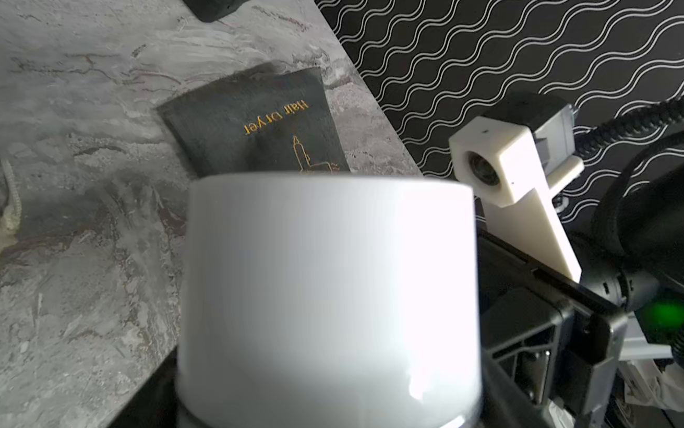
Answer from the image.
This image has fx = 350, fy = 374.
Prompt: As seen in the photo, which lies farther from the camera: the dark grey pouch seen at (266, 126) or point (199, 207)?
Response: dark grey pouch seen at (266, 126)

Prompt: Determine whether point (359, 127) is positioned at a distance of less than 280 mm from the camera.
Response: no

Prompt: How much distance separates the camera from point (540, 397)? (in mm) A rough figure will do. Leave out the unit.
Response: 77

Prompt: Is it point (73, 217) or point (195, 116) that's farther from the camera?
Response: point (195, 116)

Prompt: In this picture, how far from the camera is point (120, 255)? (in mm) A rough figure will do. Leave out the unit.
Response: 282

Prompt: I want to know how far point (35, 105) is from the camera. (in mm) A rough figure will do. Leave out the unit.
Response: 263

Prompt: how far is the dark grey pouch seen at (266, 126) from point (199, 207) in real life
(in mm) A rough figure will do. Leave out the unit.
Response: 326

